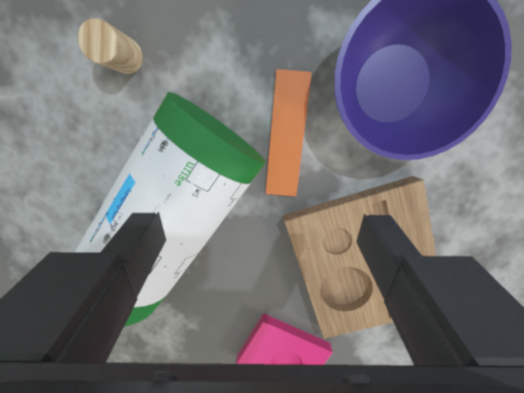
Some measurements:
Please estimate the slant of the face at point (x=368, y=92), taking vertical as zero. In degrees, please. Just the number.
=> 90
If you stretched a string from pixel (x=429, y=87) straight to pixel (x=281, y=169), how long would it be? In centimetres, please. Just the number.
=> 11
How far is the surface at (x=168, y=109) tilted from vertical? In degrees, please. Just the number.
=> 48
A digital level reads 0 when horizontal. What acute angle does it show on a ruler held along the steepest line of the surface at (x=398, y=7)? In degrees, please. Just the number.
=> 64
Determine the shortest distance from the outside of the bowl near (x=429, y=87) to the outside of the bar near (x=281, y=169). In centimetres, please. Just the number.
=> 2
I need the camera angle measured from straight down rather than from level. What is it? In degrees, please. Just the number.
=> 16
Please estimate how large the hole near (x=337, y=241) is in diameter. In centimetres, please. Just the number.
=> 2
